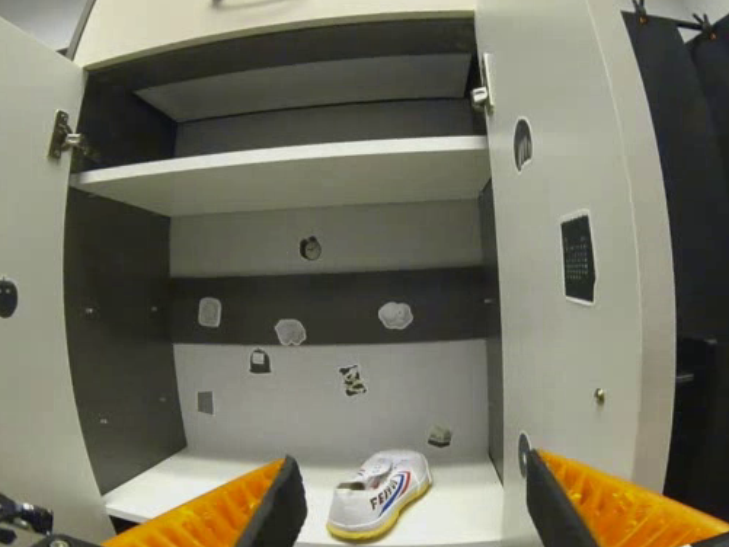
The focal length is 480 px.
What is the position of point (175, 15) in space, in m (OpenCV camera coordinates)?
(-0.245, -0.356, 0.454)

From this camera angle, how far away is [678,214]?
735 mm

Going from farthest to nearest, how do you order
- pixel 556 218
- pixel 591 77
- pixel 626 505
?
pixel 556 218, pixel 591 77, pixel 626 505

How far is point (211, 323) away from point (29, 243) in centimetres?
36.4

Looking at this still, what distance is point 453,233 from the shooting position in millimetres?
696

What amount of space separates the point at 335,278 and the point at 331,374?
0.170 m

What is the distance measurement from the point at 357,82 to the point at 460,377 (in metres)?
0.523

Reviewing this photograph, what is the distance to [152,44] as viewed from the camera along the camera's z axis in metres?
0.453

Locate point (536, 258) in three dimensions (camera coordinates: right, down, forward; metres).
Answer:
(0.105, -0.010, 0.269)

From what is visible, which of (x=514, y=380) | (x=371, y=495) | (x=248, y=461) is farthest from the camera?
(x=248, y=461)

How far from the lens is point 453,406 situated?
2.243ft

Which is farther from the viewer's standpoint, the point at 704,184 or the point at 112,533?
the point at 704,184

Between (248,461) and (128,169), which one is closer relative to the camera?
(128,169)

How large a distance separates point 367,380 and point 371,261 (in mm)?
210

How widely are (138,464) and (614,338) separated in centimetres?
66.7

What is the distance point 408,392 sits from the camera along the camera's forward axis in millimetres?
692

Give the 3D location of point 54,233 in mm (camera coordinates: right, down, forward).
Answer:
(-362, -46, 446)

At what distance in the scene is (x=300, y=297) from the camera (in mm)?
715

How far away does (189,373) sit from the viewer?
72.6 cm

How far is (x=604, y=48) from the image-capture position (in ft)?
0.455

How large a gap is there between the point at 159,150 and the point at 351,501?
0.639 metres

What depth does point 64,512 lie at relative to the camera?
37.7 cm

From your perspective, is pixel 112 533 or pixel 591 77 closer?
pixel 591 77
